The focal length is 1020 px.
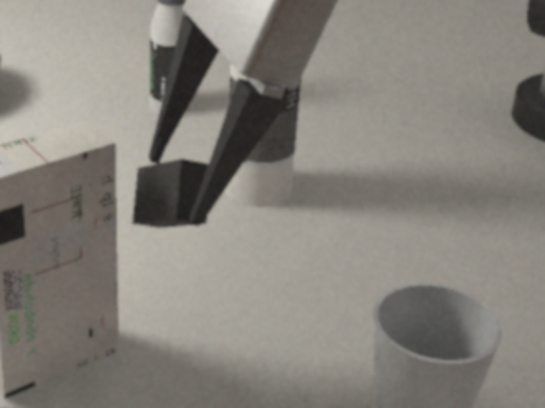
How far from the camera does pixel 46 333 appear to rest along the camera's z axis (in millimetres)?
671

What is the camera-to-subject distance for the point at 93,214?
649mm

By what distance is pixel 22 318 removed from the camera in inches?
25.65

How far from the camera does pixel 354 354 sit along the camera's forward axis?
741 millimetres

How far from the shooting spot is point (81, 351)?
700 mm

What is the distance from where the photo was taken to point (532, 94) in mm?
1043

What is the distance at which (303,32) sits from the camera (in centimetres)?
56.9

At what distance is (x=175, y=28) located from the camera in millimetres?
982
